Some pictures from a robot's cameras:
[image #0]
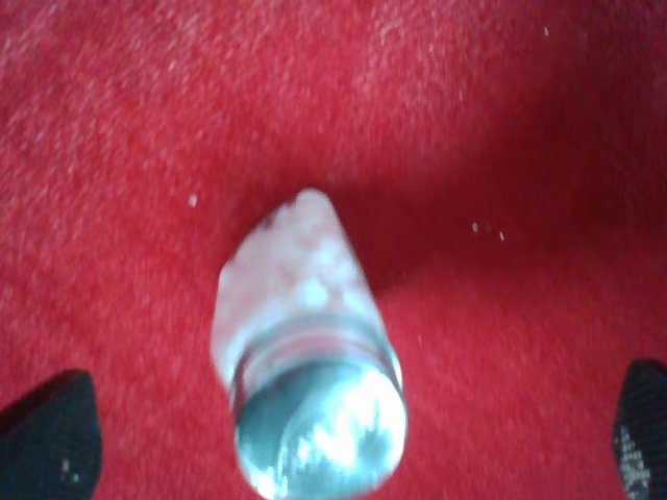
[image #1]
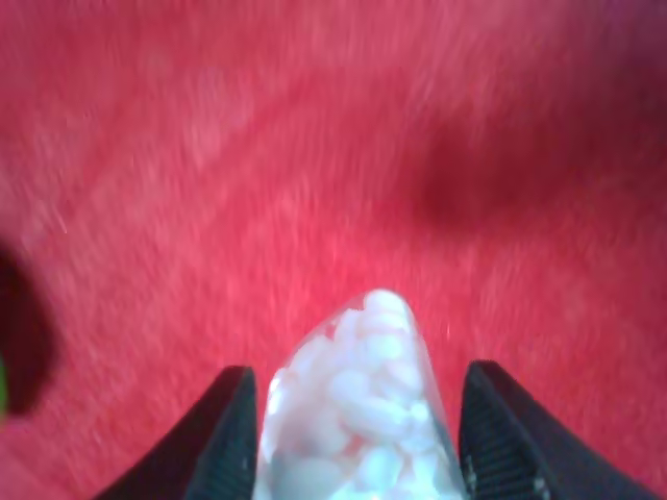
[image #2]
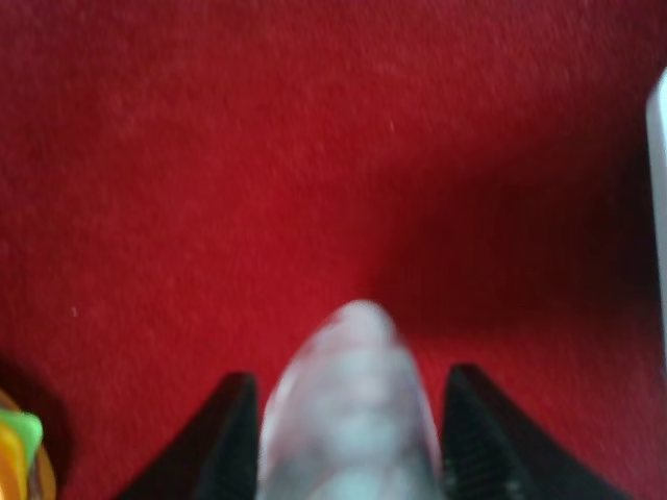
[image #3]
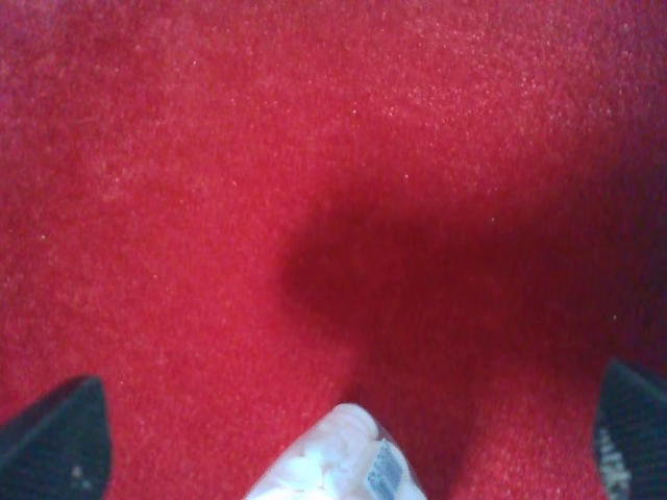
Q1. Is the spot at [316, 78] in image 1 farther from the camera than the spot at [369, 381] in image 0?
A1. Yep.

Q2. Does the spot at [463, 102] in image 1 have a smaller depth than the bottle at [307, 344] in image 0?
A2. Nope.

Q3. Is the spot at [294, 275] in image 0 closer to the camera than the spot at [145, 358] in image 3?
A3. Yep.

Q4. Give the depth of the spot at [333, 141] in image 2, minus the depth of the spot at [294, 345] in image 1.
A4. -0.065 m.

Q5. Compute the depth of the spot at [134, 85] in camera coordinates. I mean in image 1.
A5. 0.224 m.

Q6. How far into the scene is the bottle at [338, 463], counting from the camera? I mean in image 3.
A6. 0.120 m.

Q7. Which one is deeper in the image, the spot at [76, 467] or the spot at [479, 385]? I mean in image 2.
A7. The spot at [76, 467].

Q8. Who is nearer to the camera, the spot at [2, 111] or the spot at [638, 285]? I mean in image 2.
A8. The spot at [638, 285].

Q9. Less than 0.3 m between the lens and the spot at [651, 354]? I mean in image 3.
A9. Yep.

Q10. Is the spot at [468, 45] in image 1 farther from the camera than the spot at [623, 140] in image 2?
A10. Yep.

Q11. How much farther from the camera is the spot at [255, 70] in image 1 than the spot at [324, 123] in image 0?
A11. 0.056 m.

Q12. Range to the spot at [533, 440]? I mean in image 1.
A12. 0.091 m.

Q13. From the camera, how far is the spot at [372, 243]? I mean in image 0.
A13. 0.181 m.

